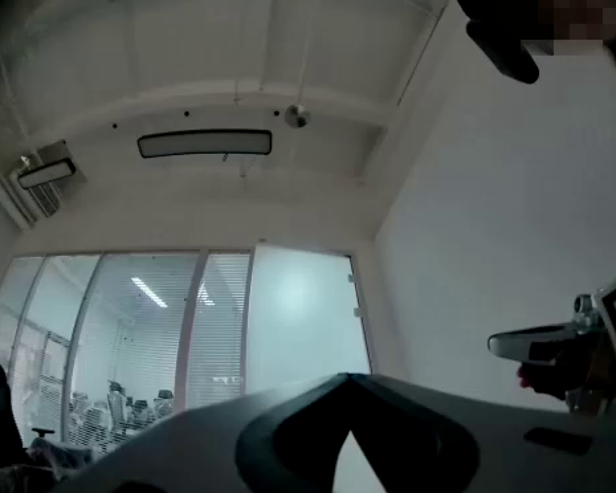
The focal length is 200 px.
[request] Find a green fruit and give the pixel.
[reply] I can't tell, because I don't see any green fruit.
[request] Does the photo show a white wall? True or false?
[reply] true
[request] Let me check the distance from the spot at column 444, row 125 to the spot at column 465, row 203. Answer in centimetres. Tell me briefly.
[reply] About 58.7 centimeters apart.
[request] Of the two, the spot at column 374, row 261 and the spot at column 530, row 236, which is closest to the camera? Tell me briefly.
[reply] The spot at column 530, row 236, it seems.
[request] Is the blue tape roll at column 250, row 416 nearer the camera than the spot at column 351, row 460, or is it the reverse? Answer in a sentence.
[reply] I can't tell, because I don't see any blue tape roll.
